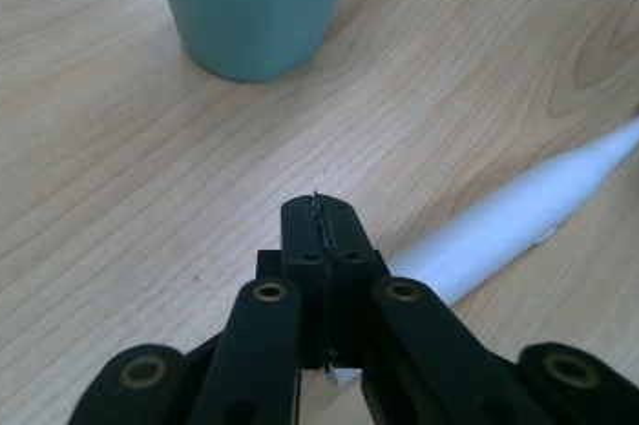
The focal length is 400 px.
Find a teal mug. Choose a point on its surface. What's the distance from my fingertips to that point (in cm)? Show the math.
Where the fingertips would meet: at (308, 228), depth ≈ 11.2 cm
Teal mug: at (251, 28), depth ≈ 15.7 cm
Forward = object depth - fingertip depth = 15.7 - 11.2 = 4.5 cm
Right of the fingertips ≈ -1.8 cm
Down from the fingertips ≈ -7.7 cm
Distance = √(forward² + right² + down²) = √(4.5² + (-1.8)² + (-7.7)²) = 9.1 cm
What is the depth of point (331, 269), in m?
0.080
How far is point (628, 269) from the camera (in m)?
0.163
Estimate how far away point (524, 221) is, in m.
0.146
